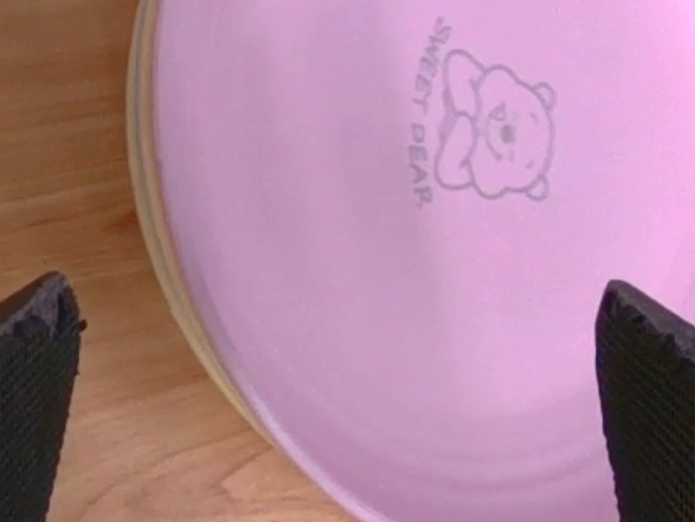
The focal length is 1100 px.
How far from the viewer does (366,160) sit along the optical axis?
247mm

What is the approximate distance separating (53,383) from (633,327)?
7.1 centimetres

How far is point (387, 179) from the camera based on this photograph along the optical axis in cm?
25.1

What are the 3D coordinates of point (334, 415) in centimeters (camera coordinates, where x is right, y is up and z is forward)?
(-0.3, -3.2, 23.4)

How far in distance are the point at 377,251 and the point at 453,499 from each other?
0.185ft

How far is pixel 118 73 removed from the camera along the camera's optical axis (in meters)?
0.265

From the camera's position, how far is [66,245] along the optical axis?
0.853ft

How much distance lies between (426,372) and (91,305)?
0.266 feet

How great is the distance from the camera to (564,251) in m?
0.278

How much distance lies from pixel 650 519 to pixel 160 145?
12.0 centimetres

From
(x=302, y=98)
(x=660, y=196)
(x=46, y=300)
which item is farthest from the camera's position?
(x=660, y=196)

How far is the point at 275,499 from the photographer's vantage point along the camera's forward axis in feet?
0.921

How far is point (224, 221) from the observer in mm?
222

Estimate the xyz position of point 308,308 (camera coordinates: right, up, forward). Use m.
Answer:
(-0.008, -0.010, 0.236)

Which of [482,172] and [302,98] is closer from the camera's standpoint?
[302,98]

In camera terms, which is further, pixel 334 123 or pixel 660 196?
pixel 660 196

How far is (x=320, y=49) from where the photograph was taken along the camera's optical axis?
23.9 centimetres

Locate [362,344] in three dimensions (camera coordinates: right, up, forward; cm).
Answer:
(0.3, -1.8, 24.4)

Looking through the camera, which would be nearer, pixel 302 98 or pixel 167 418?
pixel 302 98

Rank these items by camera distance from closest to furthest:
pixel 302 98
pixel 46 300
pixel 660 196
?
pixel 46 300 → pixel 302 98 → pixel 660 196

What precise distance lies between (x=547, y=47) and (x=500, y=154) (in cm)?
3.2

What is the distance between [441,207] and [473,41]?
0.137 ft

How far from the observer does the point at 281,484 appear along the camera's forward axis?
0.925 feet
